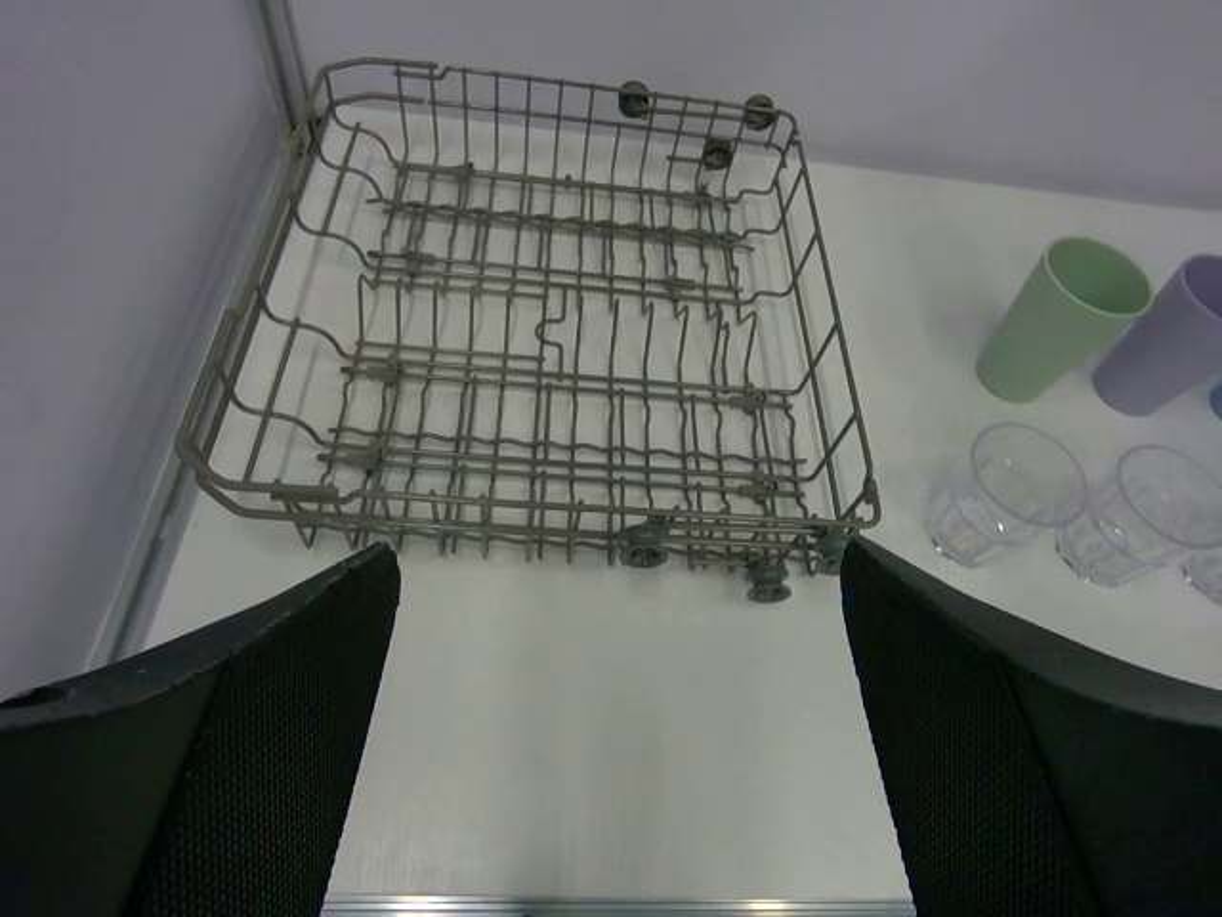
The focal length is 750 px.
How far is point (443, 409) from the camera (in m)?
0.574
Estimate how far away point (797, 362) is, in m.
0.653
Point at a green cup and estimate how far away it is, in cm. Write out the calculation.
Pixel: (1045, 319)
Opposite edges: (1022, 289), (1091, 355)
Apparent size = √((1091 − 1022)² + (355 − 289)²) = 95 px
Physical size ≈ 7.6 cm
Depth = focal length × physical size / apparent size = 750 × 7.6 / 95 = 60.0 cm
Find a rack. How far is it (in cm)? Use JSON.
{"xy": [537, 323], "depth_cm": 63.5}
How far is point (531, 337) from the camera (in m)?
0.626
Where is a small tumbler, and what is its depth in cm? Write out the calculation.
Pixel: (1020, 486)
Opposite edges: (974, 440), (1024, 542)
Apparent size = √((1024 − 974)² + (542 − 440)²) = 114 px
Physical size ≈ 8.3 cm
Depth = focal length × physical size / apparent size = 750 × 8.3 / 114 = 54.6 cm
